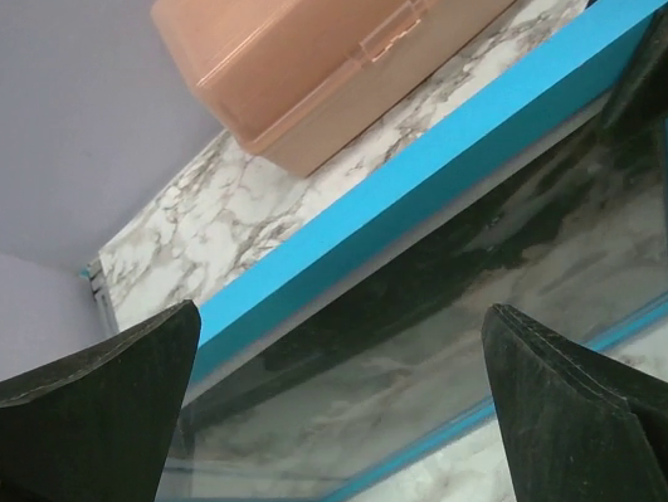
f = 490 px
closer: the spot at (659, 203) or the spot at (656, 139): The spot at (656, 139)
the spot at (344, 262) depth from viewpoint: 19.1 cm
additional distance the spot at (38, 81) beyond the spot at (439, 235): 41.6 cm
